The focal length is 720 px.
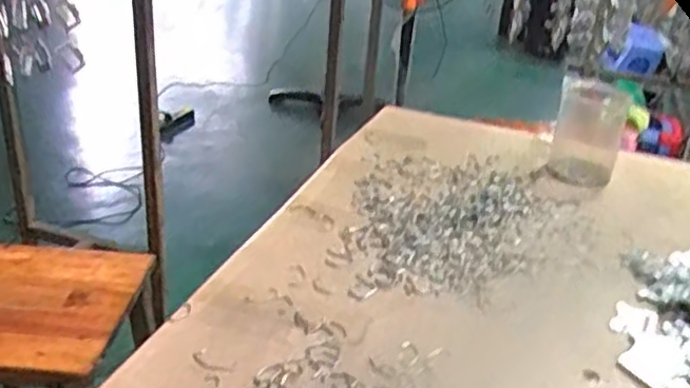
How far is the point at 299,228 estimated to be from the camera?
91.6 cm

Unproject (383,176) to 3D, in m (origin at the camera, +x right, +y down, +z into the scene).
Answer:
(0.058, -0.026, 1.075)

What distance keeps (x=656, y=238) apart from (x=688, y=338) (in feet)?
0.806

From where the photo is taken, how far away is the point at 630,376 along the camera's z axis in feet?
2.307

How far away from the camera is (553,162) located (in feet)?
3.753

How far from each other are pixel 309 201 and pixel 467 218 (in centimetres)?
21.4

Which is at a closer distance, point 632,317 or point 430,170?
point 632,317

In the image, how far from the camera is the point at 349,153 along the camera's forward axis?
1143mm

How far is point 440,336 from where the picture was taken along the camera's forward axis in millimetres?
736

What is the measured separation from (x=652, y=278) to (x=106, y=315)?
71.8cm

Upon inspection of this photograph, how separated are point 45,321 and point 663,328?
780 mm

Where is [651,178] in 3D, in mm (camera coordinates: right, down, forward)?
(474, -24, 1111)

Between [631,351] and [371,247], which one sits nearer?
[631,351]

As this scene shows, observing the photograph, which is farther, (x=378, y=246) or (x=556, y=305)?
(x=378, y=246)

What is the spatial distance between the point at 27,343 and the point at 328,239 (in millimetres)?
416

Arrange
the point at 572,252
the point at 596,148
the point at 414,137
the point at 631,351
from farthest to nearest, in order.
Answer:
the point at 414,137 > the point at 596,148 > the point at 572,252 > the point at 631,351

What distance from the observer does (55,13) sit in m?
1.327

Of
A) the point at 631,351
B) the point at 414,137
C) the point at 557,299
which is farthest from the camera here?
the point at 414,137

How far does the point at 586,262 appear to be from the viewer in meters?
0.893

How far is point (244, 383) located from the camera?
25.66 inches

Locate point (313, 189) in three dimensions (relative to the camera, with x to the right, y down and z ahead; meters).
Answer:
(-0.045, -0.007, 1.028)

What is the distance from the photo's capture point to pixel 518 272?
2.821 ft

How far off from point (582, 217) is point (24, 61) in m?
0.998
